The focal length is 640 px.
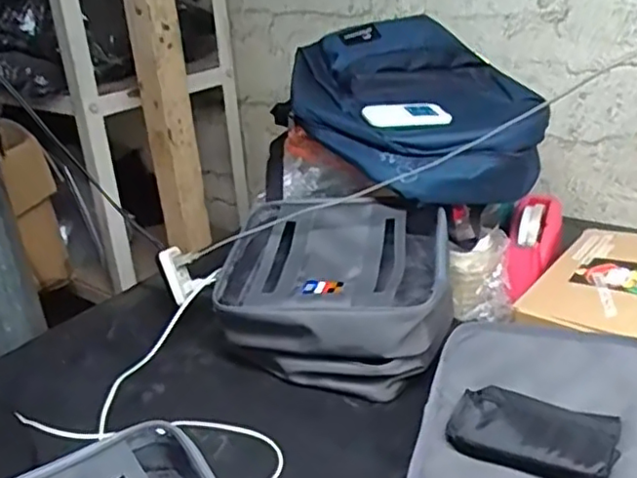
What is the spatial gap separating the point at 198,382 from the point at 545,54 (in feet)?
2.724

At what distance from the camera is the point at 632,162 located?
1.122 metres

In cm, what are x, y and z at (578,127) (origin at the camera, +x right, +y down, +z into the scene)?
(46.8, -20.1, 115.4)

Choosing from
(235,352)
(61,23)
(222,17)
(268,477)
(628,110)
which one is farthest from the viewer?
(222,17)

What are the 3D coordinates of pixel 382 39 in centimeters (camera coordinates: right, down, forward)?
(10.3, -31.9, 102.7)

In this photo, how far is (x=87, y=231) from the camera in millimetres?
1792

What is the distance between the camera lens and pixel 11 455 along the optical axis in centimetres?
72.3

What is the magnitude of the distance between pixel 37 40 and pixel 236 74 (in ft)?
1.505

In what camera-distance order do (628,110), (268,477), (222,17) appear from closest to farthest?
1. (268,477)
2. (628,110)
3. (222,17)

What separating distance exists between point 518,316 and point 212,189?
123.2 centimetres

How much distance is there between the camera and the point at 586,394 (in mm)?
637

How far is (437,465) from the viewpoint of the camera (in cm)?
60.1

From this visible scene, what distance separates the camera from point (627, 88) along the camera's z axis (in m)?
1.091

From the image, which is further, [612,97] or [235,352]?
[612,97]

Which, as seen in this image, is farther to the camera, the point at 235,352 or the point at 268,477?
the point at 235,352

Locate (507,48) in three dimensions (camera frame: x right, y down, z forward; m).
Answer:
(0.348, -0.351, 1.183)

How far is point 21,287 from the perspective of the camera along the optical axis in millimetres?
1166

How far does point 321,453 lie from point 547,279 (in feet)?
1.256

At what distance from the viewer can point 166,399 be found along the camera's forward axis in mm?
790

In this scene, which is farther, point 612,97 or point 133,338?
point 612,97

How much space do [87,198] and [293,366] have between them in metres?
1.081

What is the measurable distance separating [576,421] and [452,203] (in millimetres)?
342

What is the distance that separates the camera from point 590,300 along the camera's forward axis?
79.0 centimetres
